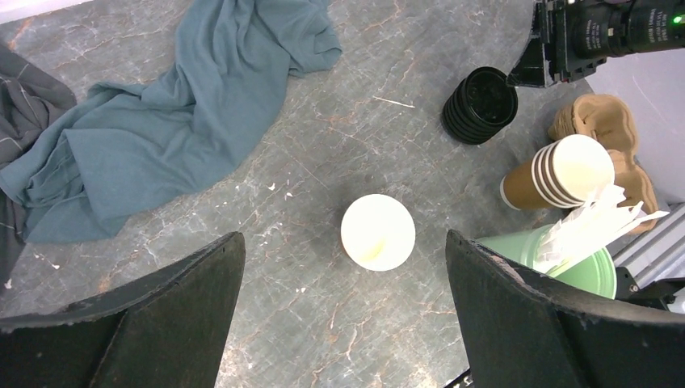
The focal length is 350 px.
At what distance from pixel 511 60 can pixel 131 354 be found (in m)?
0.694

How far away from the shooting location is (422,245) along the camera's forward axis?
0.506 m

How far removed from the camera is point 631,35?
13.18 inches

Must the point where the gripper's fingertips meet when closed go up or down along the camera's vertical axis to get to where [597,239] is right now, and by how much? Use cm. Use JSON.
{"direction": "down", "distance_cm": 2.5}

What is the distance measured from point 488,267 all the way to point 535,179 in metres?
0.418

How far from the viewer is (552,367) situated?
0.071m

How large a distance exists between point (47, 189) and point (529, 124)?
2.274ft

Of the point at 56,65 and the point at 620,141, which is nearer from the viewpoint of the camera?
the point at 56,65

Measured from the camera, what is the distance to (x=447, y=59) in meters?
0.585

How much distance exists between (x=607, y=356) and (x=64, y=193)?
51.9cm

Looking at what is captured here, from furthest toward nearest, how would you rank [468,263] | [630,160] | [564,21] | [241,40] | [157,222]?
[630,160], [241,40], [157,222], [564,21], [468,263]

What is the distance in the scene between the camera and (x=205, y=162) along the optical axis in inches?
17.87

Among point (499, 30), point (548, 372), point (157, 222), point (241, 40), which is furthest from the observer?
point (499, 30)

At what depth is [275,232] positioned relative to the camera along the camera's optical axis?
467 mm

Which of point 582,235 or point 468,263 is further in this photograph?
point 582,235

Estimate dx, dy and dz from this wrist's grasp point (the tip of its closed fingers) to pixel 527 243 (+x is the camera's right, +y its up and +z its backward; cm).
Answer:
(20.1, -3.5, -23.7)

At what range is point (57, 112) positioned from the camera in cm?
42.3

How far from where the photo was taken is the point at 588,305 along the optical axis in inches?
2.81

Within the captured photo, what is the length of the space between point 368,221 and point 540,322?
0.337m

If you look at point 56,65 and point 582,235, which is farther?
point 56,65

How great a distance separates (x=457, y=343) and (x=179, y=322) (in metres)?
0.474

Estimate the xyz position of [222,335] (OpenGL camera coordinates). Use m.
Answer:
(-0.044, -0.049, -0.122)

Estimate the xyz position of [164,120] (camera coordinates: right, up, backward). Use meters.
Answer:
(-0.239, 0.097, -0.452)

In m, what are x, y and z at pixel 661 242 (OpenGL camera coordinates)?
(0.542, -0.081, -0.597)

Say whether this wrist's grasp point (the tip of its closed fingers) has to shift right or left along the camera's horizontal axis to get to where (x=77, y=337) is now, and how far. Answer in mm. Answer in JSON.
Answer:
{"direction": "left", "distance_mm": 42}

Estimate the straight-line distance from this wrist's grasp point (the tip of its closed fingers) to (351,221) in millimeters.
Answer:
251

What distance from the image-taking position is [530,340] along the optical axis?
0.080m
